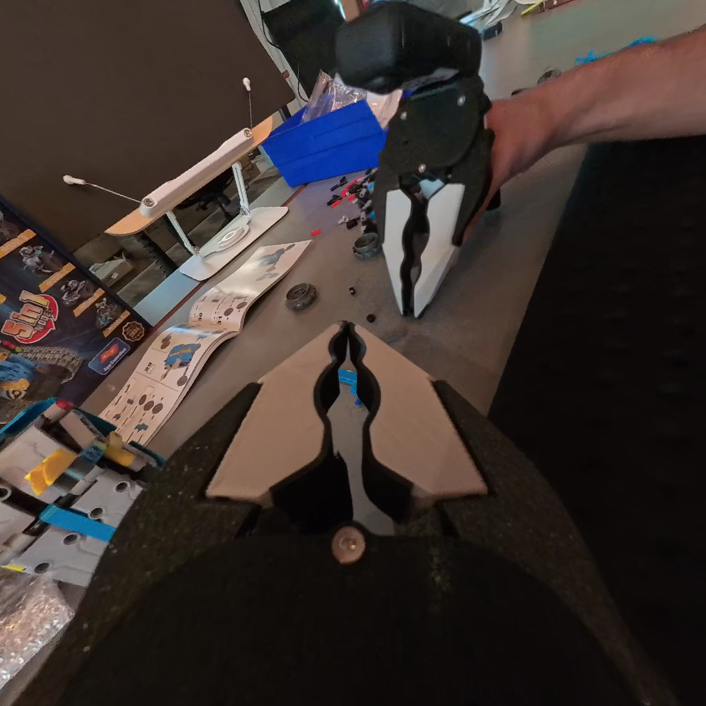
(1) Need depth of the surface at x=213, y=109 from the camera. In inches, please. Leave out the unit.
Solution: 18.0
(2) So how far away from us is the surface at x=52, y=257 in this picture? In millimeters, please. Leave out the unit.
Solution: 366
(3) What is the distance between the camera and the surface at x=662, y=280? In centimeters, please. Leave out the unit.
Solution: 17.0
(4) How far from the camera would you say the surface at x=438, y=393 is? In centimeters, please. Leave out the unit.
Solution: 9.0
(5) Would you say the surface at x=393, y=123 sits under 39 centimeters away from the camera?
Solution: yes
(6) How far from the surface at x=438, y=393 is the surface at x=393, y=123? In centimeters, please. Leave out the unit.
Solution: 23.3
